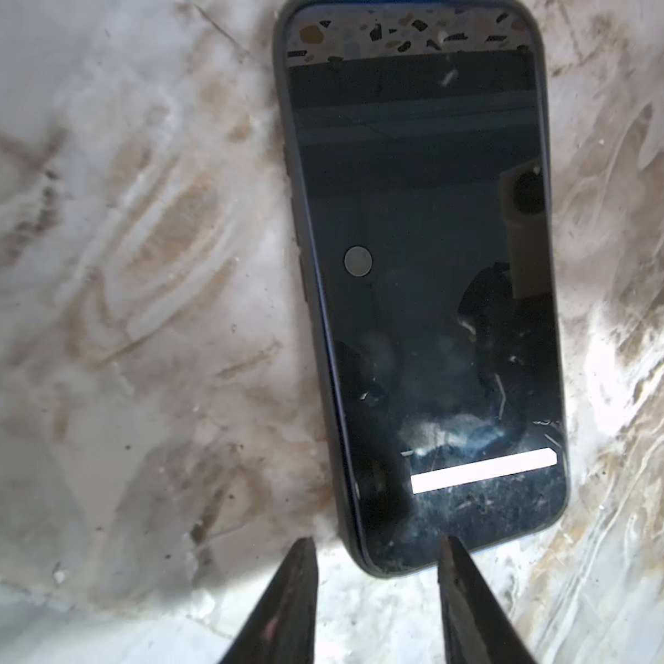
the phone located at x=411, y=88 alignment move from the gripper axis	right 1.0 cm and up 10.1 cm
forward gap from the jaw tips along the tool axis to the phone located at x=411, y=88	5.5 cm
